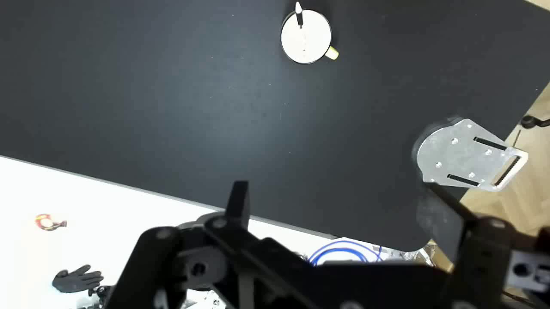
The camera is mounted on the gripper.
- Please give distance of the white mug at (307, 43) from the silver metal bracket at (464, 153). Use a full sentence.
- As the crow flies, the white mug at (307, 43) to the silver metal bracket at (464, 153) is 500 millimetres.
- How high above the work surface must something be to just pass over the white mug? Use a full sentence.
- The top of the white mug is 87 millimetres above the work surface.
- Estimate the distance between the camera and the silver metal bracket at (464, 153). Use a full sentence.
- Measured from the camera, the silver metal bracket at (464, 153) is 787 millimetres away.
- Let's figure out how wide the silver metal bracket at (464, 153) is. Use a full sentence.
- The silver metal bracket at (464, 153) is approximately 162 millimetres in width.
